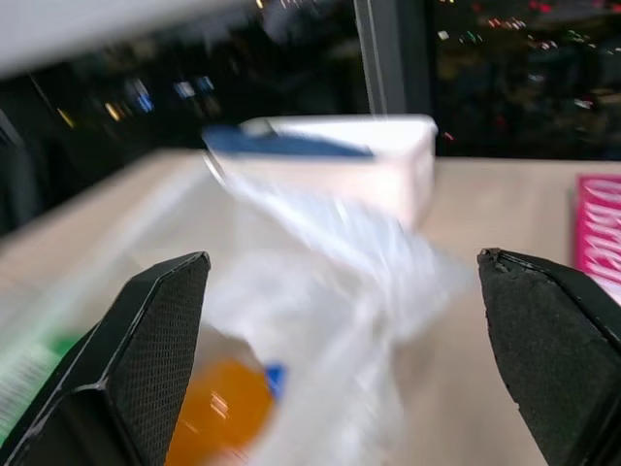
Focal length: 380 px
Prompt: From the camera, how far is point (544, 376)? Answer in a sentence.
Response: The distance between the camera and point (544, 376) comes out to 72mm.

Prompt: how far between point (539, 322) and point (514, 329)
Tell me briefly.
Response: The real-world distance between point (539, 322) and point (514, 329) is approximately 10mm.

Prompt: Tell me the distance from the viewpoint to point (121, 304). Tell me briefly.
Response: The distance from the camera to point (121, 304) is 70mm.

Prompt: Judging from the image, how far is point (121, 304) from point (606, 345)? Tell me briefly.
Response: The straight-line distance between point (121, 304) and point (606, 345) is 82mm.

